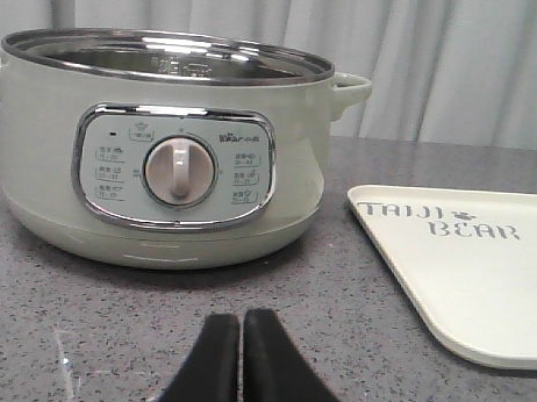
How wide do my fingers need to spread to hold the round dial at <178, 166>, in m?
Roughly 0.039 m.

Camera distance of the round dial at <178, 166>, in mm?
That's 314 mm.

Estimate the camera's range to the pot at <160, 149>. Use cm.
Roughly 31.8 cm from the viewpoint.

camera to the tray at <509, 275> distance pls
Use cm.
41.5 cm from the camera.

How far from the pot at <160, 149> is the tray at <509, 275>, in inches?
Around 10.6 in.

